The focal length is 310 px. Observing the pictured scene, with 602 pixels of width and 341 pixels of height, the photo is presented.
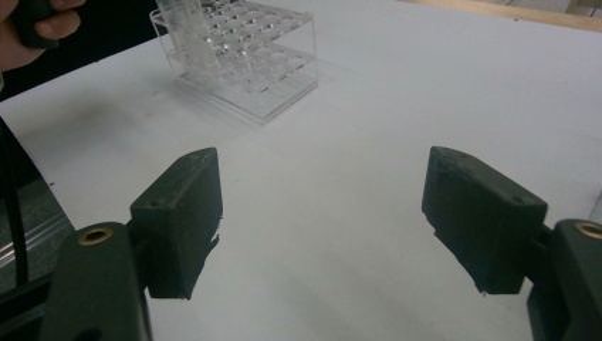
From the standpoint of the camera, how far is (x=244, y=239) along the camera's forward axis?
203 millimetres

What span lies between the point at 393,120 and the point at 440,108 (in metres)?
0.04

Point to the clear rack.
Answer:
[242, 57]

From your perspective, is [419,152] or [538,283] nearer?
[538,283]

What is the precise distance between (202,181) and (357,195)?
0.484 ft

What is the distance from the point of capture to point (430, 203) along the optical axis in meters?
0.10

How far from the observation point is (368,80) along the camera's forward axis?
1.048 feet

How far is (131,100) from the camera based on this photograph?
0.34 m

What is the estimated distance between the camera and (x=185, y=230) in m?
0.07

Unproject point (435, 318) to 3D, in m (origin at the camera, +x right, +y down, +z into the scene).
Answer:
(0.069, 0.076, 0.157)

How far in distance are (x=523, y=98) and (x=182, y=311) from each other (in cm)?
31.6

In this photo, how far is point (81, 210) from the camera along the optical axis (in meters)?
0.24

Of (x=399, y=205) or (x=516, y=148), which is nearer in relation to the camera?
(x=399, y=205)

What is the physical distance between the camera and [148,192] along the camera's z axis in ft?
0.25

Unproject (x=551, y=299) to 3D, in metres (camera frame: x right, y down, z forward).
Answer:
(0.051, 0.026, 0.062)

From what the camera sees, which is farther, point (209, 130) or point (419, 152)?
point (209, 130)

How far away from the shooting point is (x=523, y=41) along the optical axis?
338mm

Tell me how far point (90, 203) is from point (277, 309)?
0.18m
